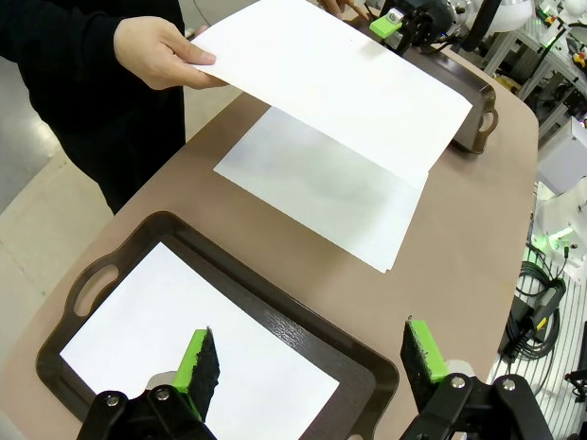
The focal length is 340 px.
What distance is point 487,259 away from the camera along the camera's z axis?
1.705 feet

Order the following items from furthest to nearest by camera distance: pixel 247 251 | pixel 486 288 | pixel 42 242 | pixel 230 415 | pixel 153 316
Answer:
pixel 42 242, pixel 486 288, pixel 247 251, pixel 153 316, pixel 230 415

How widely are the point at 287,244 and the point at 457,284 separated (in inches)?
10.86

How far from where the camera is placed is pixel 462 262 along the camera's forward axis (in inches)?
20.02

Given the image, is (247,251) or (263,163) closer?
(247,251)

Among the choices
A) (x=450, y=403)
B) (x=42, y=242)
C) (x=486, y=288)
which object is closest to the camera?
(x=450, y=403)

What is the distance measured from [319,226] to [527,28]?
7.109 ft

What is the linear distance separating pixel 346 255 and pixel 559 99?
2326mm

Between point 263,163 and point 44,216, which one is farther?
point 44,216

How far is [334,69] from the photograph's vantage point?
36.9 centimetres

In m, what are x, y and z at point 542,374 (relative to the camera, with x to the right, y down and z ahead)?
(0.583, 0.356, 0.585)

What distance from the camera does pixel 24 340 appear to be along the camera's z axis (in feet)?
1.12

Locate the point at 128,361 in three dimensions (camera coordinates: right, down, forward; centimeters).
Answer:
(-20.3, 17.4, 36.1)

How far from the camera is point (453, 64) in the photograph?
0.72 metres

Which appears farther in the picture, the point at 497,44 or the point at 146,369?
the point at 497,44

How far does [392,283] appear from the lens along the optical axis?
0.47 metres

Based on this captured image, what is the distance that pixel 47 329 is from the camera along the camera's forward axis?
0.36m

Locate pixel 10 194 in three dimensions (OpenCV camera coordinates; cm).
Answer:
(-143.1, -13.6, 130.6)

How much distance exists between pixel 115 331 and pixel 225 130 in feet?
1.15

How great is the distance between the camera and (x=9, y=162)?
1371 mm

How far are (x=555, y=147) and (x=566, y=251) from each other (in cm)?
140.4

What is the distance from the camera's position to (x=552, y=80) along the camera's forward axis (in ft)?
5.88

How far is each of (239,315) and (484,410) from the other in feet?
1.18
